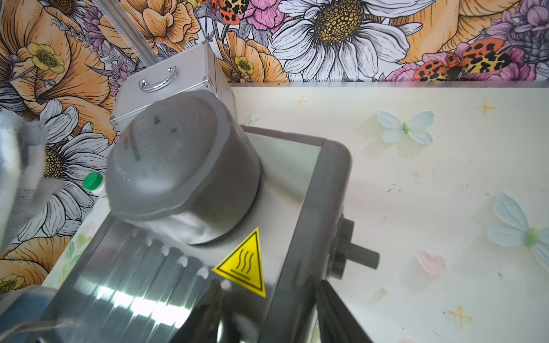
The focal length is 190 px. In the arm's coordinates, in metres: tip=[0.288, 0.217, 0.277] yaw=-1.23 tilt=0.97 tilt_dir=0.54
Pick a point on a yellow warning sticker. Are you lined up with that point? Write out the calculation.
Yellow warning sticker: pixel (246, 263)
Spot straight below the gripper: (271, 289)
Offset right in the picture: about -0.014 m
Offset up in the picture: about 0.011 m
Picture right, in the arm's axes = (cos(yaw), sin(yaw)) = (cos(-1.23), sin(-1.23)) = (0.334, -0.942)
Picture up, in the arm's axes = (-sin(yaw), cos(yaw)) = (0.942, 0.334)
Move = offset right * picture right + offset up * picture up = -0.014 * (0.334, -0.942) + 0.011 * (0.942, 0.334) = (0.006, 0.017) m
Target = tip + move = (0.288, 0.217) + (0.006, 0.017) = (0.294, 0.234) m
Length of the move = sqrt(0.006^2 + 0.017^2) = 0.018 m
Lined up (within 0.02 m)? 0.018 < 0.02, so yes
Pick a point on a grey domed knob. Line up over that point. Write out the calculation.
Grey domed knob: pixel (178, 160)
Spot straight below the gripper: (271, 289)
Offset right in the picture: about -0.030 m
Offset up in the picture: about 0.047 m
Picture right, in the arm's axes = (cos(yaw), sin(yaw)) = (cos(-1.23), sin(-1.23)) = (0.334, -0.942)
Picture up, in the arm's axes = (-sin(yaw), cos(yaw)) = (0.942, 0.334)
Move = offset right * picture right + offset up * picture up = -0.030 * (0.334, -0.942) + 0.047 * (0.942, 0.334) = (0.034, 0.044) m
Target = tip + move = (0.288, 0.217) + (0.034, 0.044) = (0.322, 0.261) m
Length of the move = sqrt(0.034^2 + 0.044^2) = 0.056 m
Lined up already (within 0.02 m)? 0.056 >= 0.02, so no
